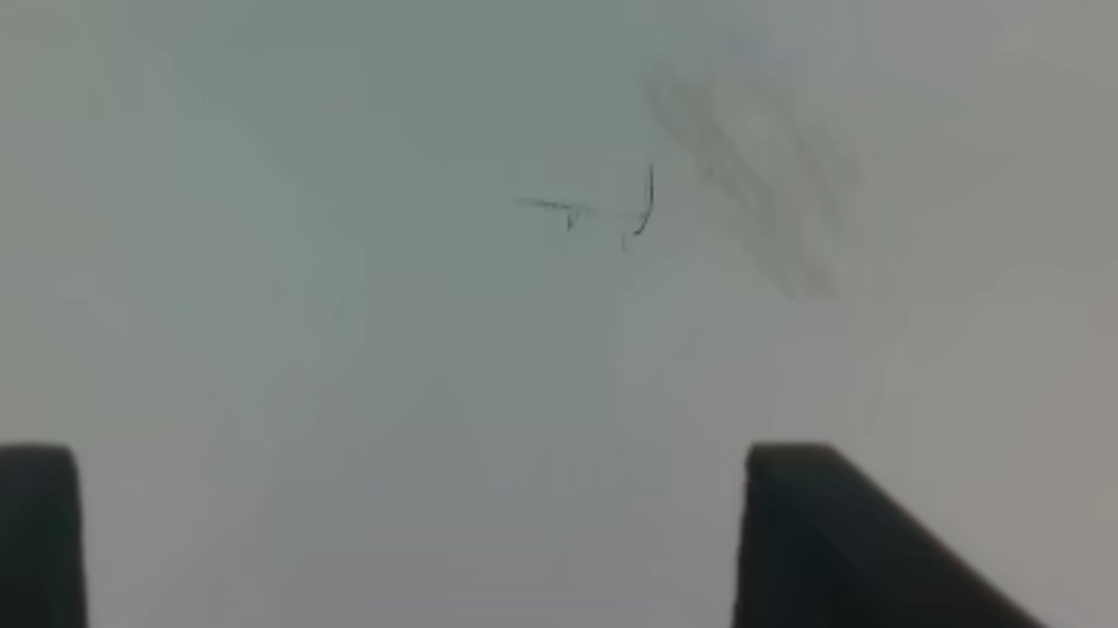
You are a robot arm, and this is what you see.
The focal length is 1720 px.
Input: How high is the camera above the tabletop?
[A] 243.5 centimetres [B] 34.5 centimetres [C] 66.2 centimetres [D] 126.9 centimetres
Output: [B] 34.5 centimetres
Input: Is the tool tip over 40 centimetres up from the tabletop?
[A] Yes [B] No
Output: [B] No
